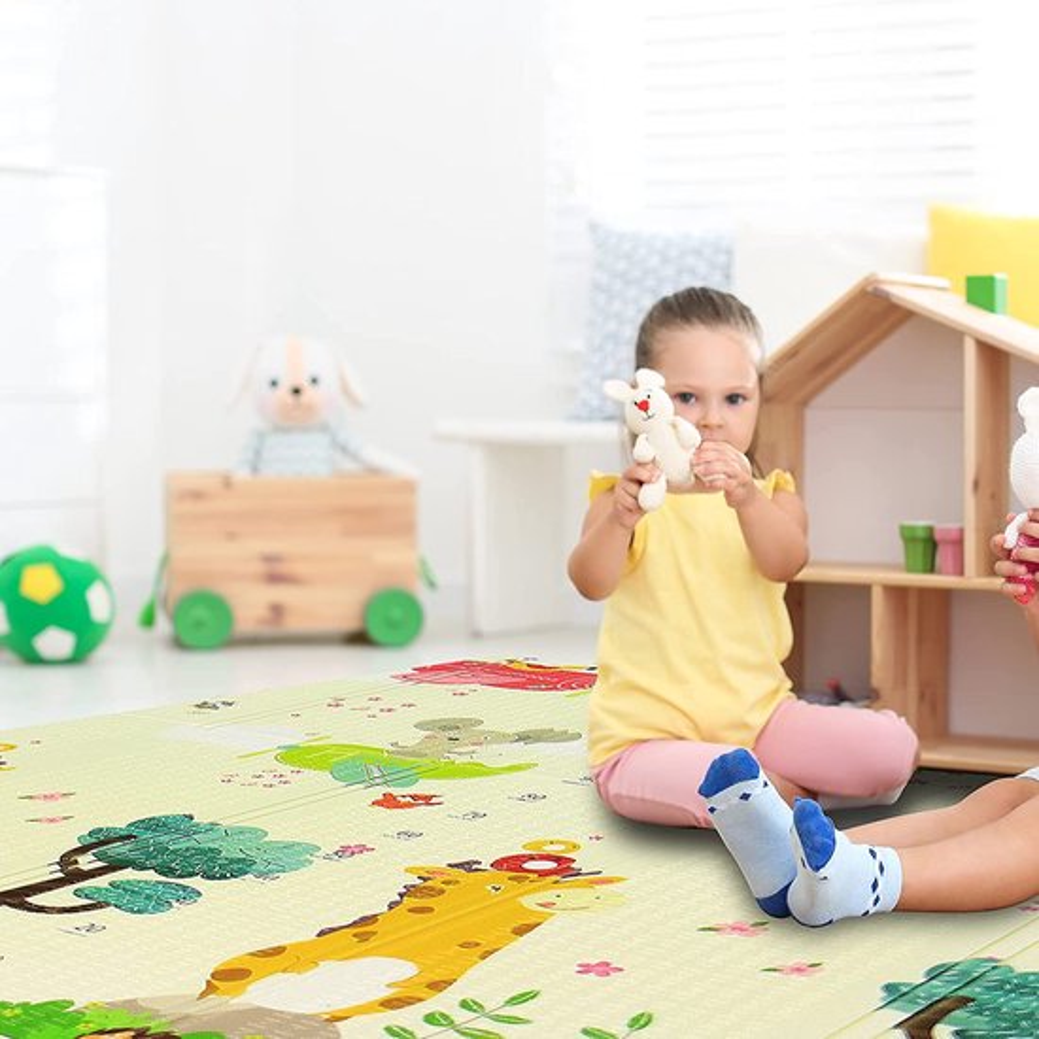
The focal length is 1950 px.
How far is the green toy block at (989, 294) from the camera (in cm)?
215.8
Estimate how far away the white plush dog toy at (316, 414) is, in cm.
358.2
